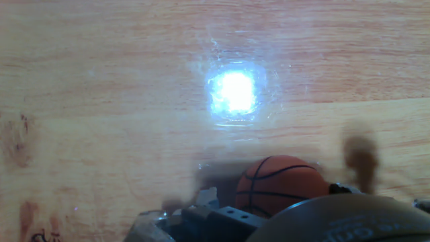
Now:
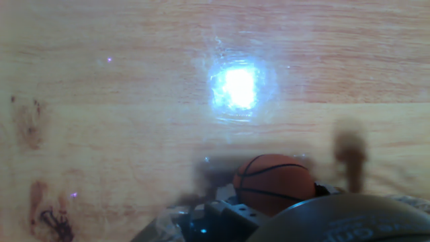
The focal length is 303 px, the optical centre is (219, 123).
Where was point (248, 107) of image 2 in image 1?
[250, 110]
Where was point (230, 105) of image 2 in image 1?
[231, 110]
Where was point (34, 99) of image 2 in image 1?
[21, 114]
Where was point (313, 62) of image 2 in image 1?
[316, 60]
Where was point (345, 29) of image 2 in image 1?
[347, 23]
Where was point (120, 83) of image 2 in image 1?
[112, 92]
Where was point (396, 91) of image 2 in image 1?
[406, 85]
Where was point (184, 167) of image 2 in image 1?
[184, 178]
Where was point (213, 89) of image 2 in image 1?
[212, 93]
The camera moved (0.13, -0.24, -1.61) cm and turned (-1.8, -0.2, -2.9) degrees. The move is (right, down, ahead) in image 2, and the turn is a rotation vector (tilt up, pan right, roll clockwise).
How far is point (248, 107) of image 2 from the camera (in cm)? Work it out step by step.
In image 1: (250, 110)
Lens distortion: small
With the camera's turn undone = (250, 110) rotated by (1.8, 0.2, 2.9) degrees = (252, 102)
Disparity in y = 102 − 107 = -5 px, too small to triangulate
Estimated depth ≈ 24.8 cm
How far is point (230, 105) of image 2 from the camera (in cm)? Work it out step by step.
In image 1: (231, 110)
Lens distortion: small
With the camera's turn undone = (231, 110) rotated by (1.8, 0.2, 2.9) degrees = (233, 101)
Disparity in y = 101 − 105 = -4 px, too small to triangulate
Estimated depth ≈ 24.8 cm
